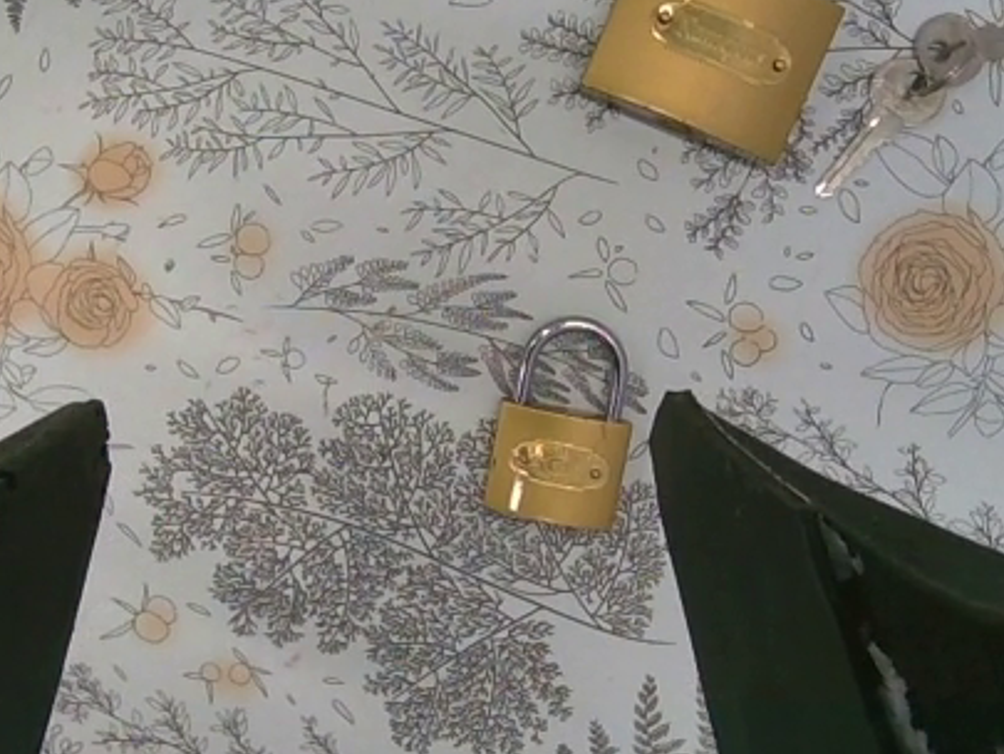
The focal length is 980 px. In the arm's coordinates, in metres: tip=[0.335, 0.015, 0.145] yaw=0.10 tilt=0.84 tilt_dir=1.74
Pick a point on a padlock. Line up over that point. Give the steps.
Padlock: pixel (712, 50)
Going straight down, the gripper lands at: (421, 351)
Gap right in the picture ≈ 0.077 m
Gap up in the picture ≈ 0.082 m
Picture right, in the arm's axes = (cos(yaw), sin(yaw)) = (cos(0.10), sin(0.10)) = (0.995, 0.100)
Picture up, in the arm's axes = (-sin(yaw), cos(yaw)) = (-0.100, 0.995)
Move = gap right × picture right + gap up × picture up = 0.077 × (0.995, 0.100) + 0.082 × (-0.100, 0.995) = (0.068, 0.089) m
New position = tip + move = (0.335, 0.015) + (0.068, 0.089) = (0.403, 0.104) m
Length of the move = √(0.068² + 0.089²) = 0.112 m
Lined up before moving (within 0.02 m)? 0.112 ≥ 0.02, so no
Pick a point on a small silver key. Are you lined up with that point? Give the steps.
Small silver key: pixel (903, 100)
Going straight down, the gripper lands at: (421, 351)
Gap right in the picture ≈ 0.132 m
Gap up in the picture ≈ 0.071 m
Picture right, in the arm's axes = (cos(yaw), sin(yaw)) = (cos(0.10), sin(0.10)) = (0.995, 0.100)
Picture up, in the arm's axes = (-sin(yaw), cos(yaw)) = (-0.100, 0.995)
Move = gap right × picture right + gap up × picture up = 0.132 × (0.995, 0.100) + 0.071 × (-0.100, 0.995) = (0.124, 0.084) m
New position = tip + move = (0.335, 0.015) + (0.124, 0.084) = (0.459, 0.099) m
Length of the move = √(0.124² + 0.084²) = 0.150 m
Lined up (within 0.02 m)? 0.150 ≥ 0.02, so no
